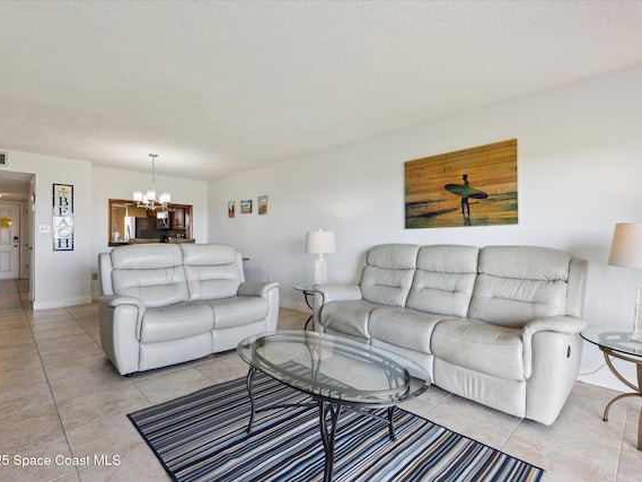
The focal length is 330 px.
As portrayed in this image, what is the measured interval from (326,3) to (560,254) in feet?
7.76

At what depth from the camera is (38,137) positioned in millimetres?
4184

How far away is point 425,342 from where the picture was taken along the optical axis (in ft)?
7.77

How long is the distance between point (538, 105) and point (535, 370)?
221 centimetres

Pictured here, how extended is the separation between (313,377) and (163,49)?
2.29 metres

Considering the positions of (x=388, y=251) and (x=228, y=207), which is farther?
(x=228, y=207)

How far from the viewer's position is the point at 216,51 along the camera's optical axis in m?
2.25

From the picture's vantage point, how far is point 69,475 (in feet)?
5.06

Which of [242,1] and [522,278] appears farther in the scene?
[522,278]

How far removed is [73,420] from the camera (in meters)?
2.01

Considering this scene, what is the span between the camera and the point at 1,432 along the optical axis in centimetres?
188

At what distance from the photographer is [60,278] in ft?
17.5

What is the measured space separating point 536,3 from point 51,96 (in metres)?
3.75

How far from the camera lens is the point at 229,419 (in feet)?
6.60

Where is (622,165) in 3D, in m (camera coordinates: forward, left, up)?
(2.41, -2.24, 0.56)

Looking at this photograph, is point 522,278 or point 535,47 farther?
point 522,278

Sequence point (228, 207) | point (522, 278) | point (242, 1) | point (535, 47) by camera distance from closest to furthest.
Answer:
point (242, 1), point (535, 47), point (522, 278), point (228, 207)

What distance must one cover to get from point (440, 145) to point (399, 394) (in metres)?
2.74

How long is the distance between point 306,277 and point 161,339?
249 centimetres

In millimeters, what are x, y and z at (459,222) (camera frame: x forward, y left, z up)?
(3252, -1380, 179)

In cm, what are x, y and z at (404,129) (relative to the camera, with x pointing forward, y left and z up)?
(374, -95, 127)

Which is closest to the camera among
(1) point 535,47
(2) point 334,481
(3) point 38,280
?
(2) point 334,481

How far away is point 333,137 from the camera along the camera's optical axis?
4.11 m
